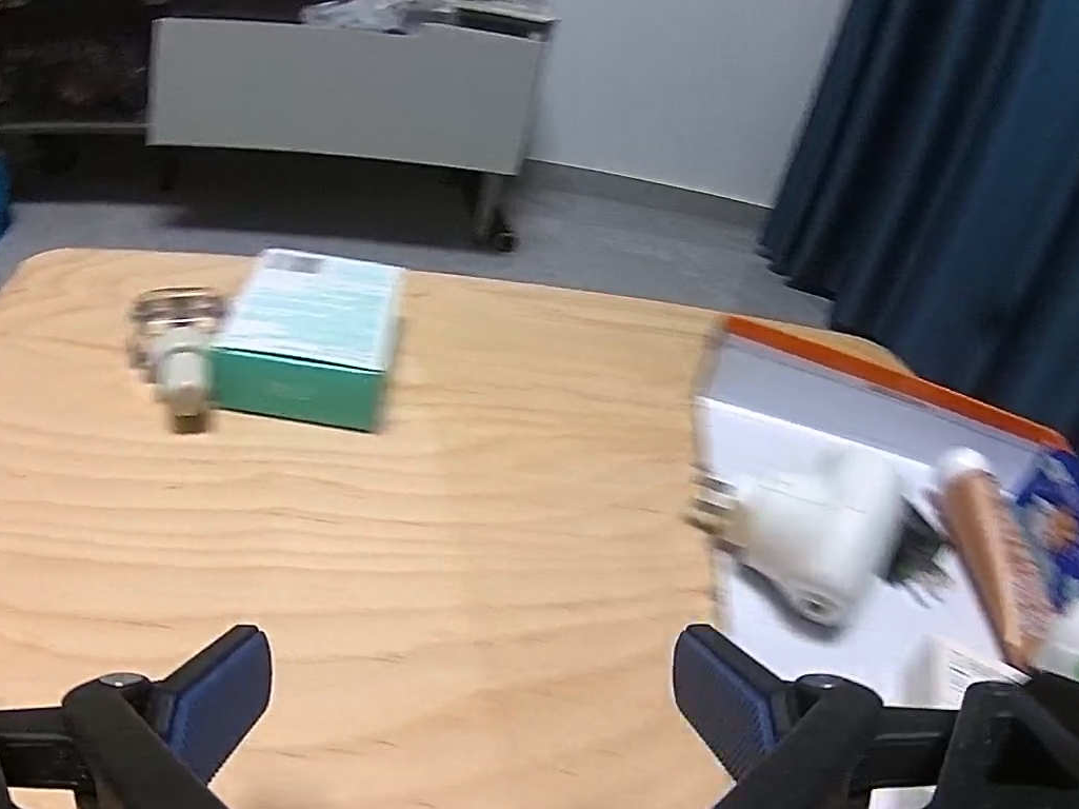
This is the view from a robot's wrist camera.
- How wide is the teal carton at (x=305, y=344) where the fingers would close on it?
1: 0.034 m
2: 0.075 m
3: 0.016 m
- 2
